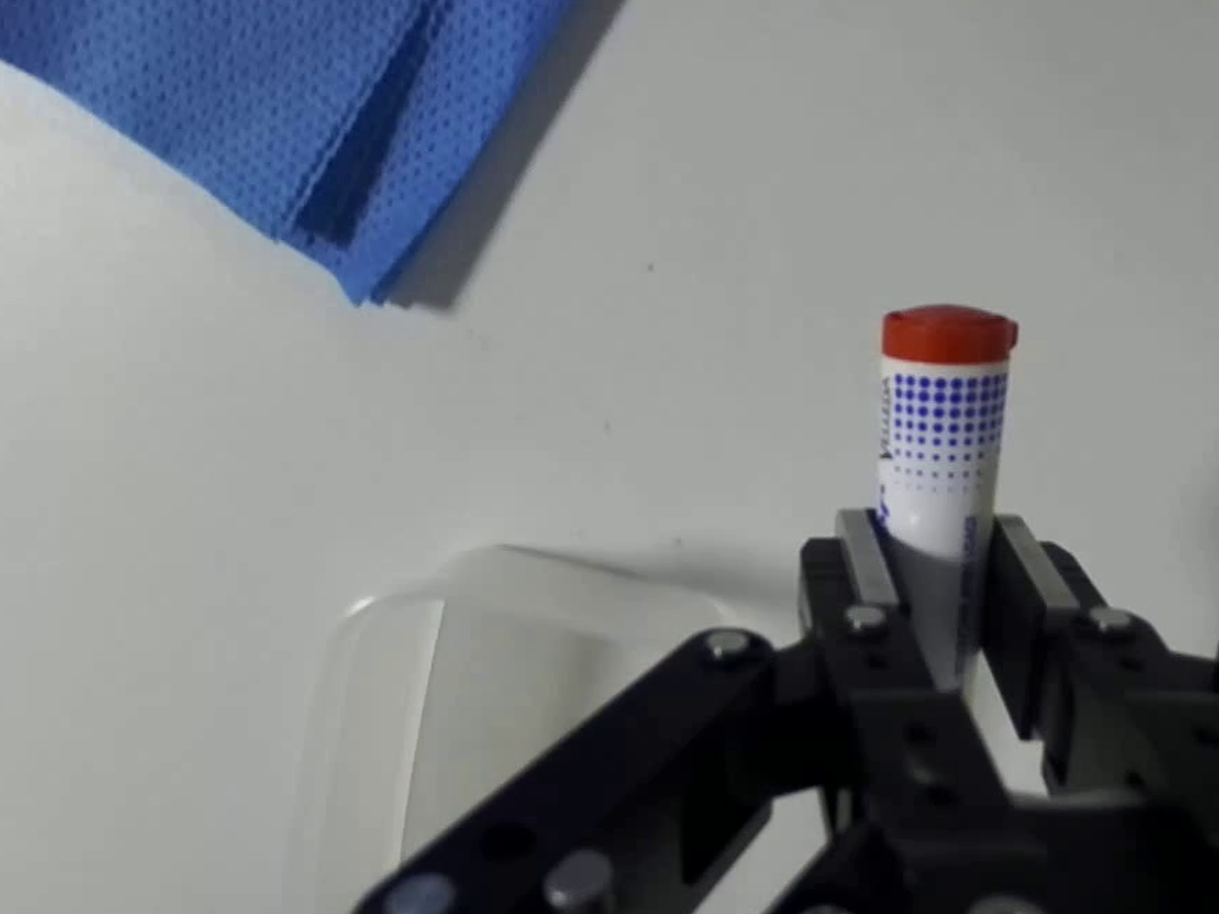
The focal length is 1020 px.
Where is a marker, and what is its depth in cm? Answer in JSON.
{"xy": [946, 341], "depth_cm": 15.1}
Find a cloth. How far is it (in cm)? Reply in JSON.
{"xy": [311, 78], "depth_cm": 23.0}
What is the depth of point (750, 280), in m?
0.255
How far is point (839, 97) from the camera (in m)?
0.241
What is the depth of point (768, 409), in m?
0.267
